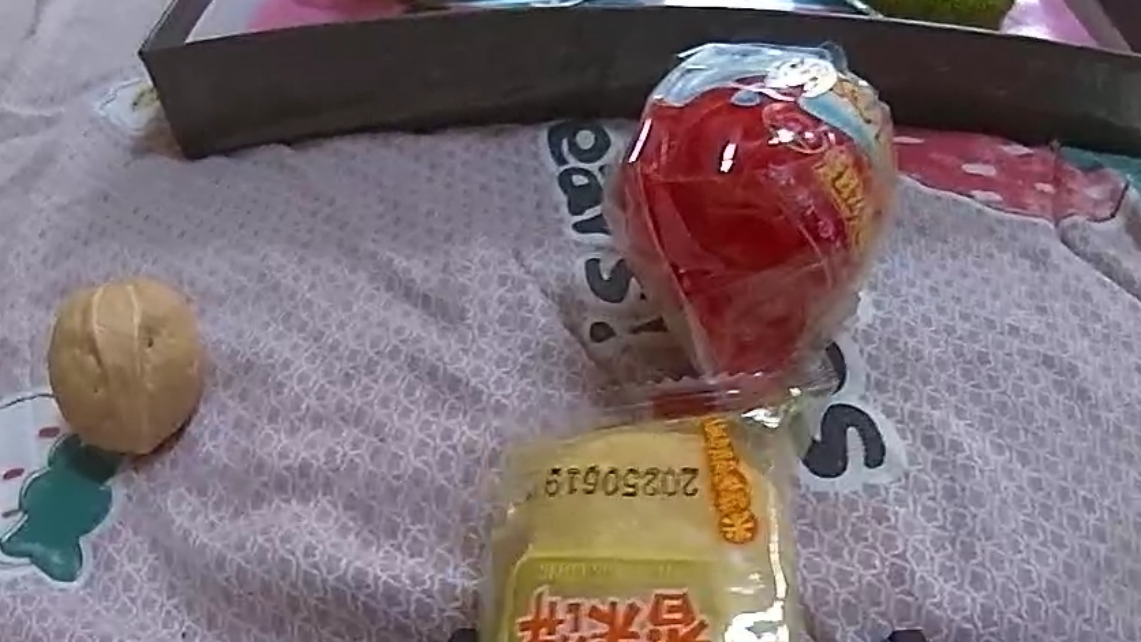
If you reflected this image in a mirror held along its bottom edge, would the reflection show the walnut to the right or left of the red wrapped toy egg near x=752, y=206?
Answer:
Left.
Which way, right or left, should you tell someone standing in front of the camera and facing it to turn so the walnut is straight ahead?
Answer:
Right.
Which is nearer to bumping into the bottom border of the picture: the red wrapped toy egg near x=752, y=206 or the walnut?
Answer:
The walnut.
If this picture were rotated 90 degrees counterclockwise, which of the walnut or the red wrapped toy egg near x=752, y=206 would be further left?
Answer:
The red wrapped toy egg.
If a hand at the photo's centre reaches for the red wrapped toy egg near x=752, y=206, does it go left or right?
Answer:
Right.
